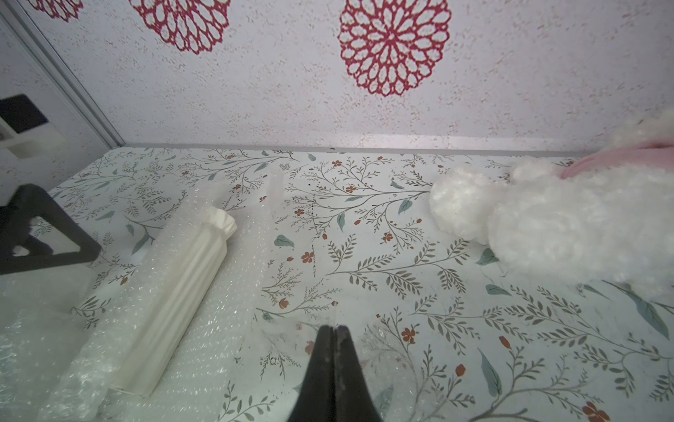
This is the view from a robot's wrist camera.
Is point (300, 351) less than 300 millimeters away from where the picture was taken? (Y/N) Y.
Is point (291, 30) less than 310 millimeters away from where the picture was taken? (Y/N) N.
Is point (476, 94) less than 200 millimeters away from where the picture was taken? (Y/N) N.
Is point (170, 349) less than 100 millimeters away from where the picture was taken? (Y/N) N.
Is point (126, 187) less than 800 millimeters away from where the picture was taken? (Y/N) Y.
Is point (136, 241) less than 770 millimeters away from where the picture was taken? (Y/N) Y.
